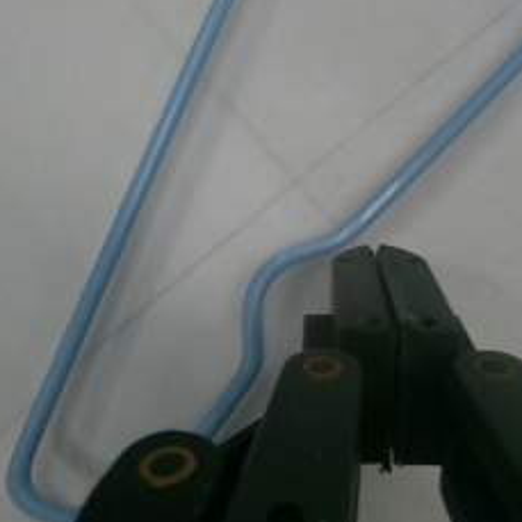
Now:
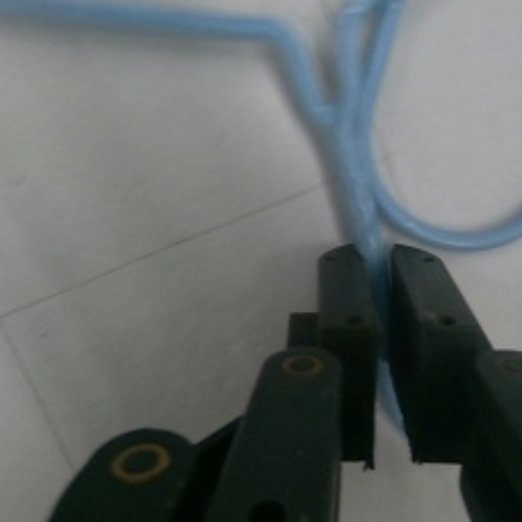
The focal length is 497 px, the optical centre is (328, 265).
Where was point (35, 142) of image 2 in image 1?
[287, 46]
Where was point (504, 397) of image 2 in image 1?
on the gripper
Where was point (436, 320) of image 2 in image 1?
on the gripper
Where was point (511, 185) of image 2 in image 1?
out of view
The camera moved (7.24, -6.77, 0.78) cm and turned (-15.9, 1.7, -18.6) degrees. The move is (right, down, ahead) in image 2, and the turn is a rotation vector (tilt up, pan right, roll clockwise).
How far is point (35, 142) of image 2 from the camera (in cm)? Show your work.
Same point in image 1: (287, 46)
Lens distortion: small
With the camera's turn undone = (287, 46) rotated by (15.9, -1.7, 18.6) degrees = (374, -150)
Parallax in x = 374 - 35 = 339 px
Pixels from centre = 374 - 328 = 46 px
Depth = (focal length × move right - pixels from centre × move ahead) / parallax = (497 × 7.24 - 46 × 0.78) / 339 = (3598.28 - 35.88) / 339 = 3562.4 / 339 = 10.5 cm
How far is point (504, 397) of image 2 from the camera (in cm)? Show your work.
Same point in image 1: it moves with the camera, so can't triangulate
Estimated depth ≈ 6.0 cm
